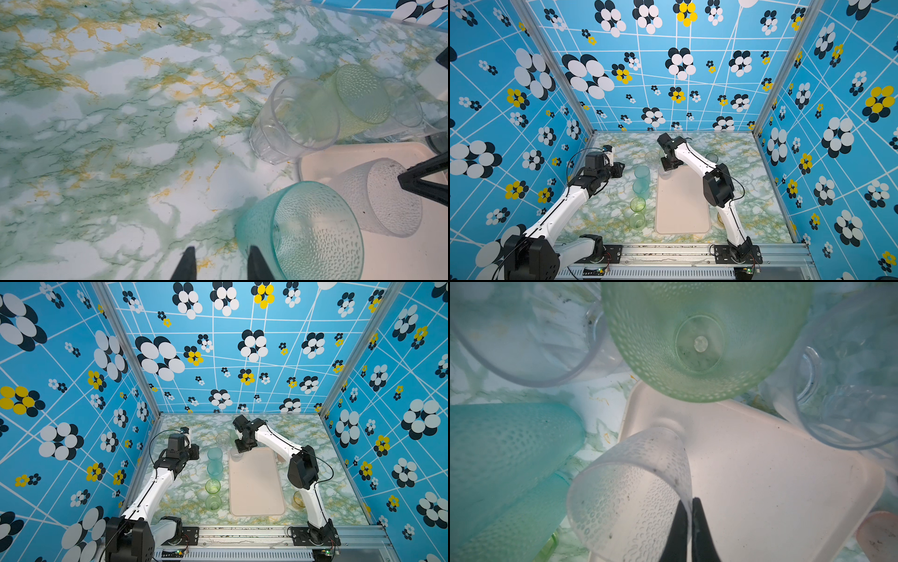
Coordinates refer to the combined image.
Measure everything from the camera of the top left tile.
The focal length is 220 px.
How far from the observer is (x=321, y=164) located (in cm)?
32.9

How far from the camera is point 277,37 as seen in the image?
397 mm

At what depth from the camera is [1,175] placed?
0.22 m

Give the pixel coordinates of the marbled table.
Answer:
(62, 152)

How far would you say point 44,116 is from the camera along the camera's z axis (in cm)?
24.9

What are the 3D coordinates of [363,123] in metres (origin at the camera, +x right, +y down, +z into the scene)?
(0.156, -0.018, 0.251)

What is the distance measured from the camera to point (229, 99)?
0.33 m

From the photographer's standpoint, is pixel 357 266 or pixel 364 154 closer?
pixel 357 266

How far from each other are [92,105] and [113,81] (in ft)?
0.13

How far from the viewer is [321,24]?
0.44 meters

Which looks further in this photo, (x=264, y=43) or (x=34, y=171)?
(x=264, y=43)

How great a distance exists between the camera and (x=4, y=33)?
0.27m

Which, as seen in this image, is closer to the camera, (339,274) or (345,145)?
(339,274)

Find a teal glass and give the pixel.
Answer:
[311, 241]

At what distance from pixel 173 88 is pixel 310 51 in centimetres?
26.5

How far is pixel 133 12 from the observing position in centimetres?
32.8

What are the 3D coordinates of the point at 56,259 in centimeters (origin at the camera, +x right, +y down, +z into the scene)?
(-16.0, 10.6, 21.3)

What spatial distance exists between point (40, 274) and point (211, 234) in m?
0.16
